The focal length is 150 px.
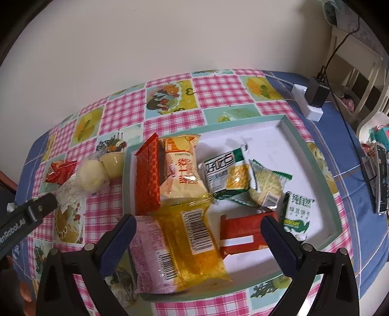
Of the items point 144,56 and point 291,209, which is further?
point 144,56

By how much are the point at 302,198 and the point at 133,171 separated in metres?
0.26

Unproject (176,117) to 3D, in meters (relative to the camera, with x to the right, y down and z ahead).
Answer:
(-0.041, -0.109, 0.290)

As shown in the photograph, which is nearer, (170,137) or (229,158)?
(229,158)

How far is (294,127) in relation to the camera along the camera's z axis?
0.711ft

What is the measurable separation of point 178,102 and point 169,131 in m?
0.09

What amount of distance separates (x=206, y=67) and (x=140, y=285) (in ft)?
1.64

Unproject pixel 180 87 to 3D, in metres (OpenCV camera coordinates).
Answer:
(-0.041, -0.206, 0.330)

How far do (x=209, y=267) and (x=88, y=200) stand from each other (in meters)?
0.24

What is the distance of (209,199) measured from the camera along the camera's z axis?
187 millimetres

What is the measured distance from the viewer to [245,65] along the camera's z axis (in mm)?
360

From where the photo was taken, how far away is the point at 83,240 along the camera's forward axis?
186 millimetres

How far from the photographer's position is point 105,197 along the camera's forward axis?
0.22 metres

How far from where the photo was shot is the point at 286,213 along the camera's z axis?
0.16 meters

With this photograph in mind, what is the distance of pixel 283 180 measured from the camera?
0.18m

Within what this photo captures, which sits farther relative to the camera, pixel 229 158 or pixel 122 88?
pixel 122 88

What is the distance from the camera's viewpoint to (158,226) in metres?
0.17
